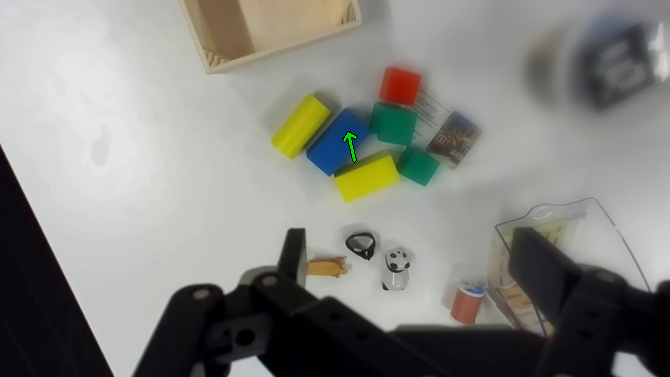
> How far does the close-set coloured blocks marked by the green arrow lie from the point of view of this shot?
14.2 in
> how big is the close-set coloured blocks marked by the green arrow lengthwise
2.3 in
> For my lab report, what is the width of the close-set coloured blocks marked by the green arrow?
1.3 in
